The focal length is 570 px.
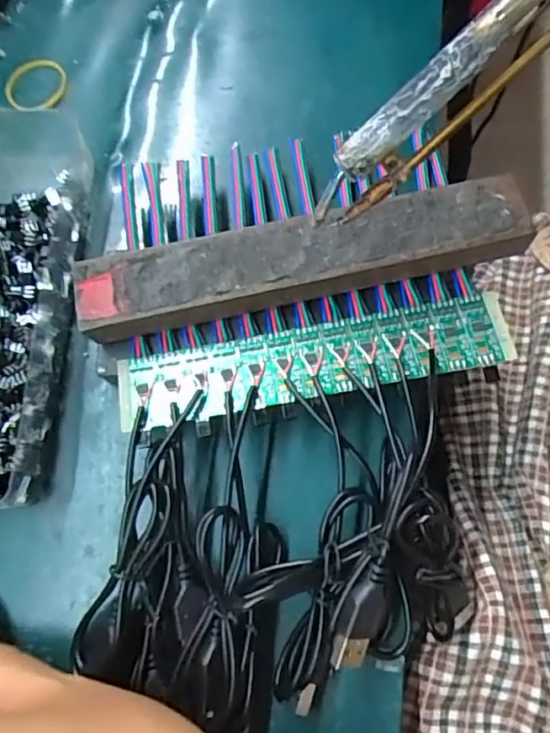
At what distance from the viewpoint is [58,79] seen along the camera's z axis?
1.005ft

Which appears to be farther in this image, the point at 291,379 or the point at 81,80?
the point at 81,80

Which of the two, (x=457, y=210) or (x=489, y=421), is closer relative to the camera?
(x=457, y=210)

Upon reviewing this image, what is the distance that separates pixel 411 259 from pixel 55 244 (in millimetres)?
167

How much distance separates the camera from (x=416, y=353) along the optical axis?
0.775 ft

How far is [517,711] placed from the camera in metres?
0.251

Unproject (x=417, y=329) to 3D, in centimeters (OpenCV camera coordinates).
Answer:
(6.1, -1.6, 24.1)

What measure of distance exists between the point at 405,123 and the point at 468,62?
25mm

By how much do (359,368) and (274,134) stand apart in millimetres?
136

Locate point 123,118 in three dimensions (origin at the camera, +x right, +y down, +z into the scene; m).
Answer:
(-0.080, -0.132, 0.298)

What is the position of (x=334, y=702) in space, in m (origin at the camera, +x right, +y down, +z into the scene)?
(0.023, 0.130, 0.224)

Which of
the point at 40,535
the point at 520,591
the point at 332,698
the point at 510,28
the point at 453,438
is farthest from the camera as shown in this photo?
the point at 453,438

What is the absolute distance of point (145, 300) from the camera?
0.757 ft

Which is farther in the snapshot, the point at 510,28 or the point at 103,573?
the point at 103,573

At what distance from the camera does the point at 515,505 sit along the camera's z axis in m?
0.299

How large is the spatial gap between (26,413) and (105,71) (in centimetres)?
19.0

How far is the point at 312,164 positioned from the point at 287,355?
109 millimetres

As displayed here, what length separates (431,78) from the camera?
17.3cm

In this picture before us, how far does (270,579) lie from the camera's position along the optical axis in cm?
21.3

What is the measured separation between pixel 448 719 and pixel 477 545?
7.4 cm

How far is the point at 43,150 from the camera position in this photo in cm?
28.9

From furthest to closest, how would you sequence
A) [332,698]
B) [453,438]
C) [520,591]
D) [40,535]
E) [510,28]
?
[453,438], [520,591], [40,535], [332,698], [510,28]

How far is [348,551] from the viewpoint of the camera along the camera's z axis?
0.698ft
